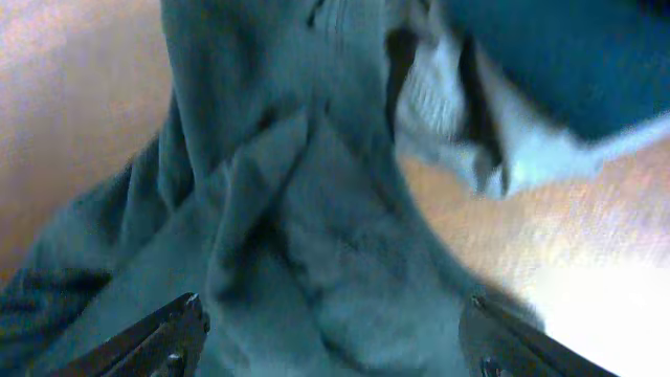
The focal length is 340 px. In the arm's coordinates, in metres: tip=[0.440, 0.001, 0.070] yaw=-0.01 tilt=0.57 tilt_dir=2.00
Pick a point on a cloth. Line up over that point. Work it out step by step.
Cloth: at (329, 312)
Going straight down, the gripper lands at: (373, 269)
Error right in the image ≈ -0.018 m
Error up in the image ≈ -0.018 m
Image right, in the arm's axes = (cos(yaw), sin(yaw)) = (cos(-0.01), sin(-0.01)) = (1.000, -0.010)
Image up, in the arm's axes = (-sin(yaw), cos(yaw)) = (0.010, 1.000)
Move = error right × image right + error up × image up = -0.018 × (1.000, -0.010) + (-0.018) × (0.010, 1.000) = (-0.018, -0.018) m
Goal = tip + move = (0.440, 0.001) + (-0.018, -0.018) = (0.422, -0.017) m
Distance to move = √((-0.018)² + (-0.018)²) = 0.025 m
Lined up before moving (within 0.02 m)? 0.025 ≥ 0.02, so no
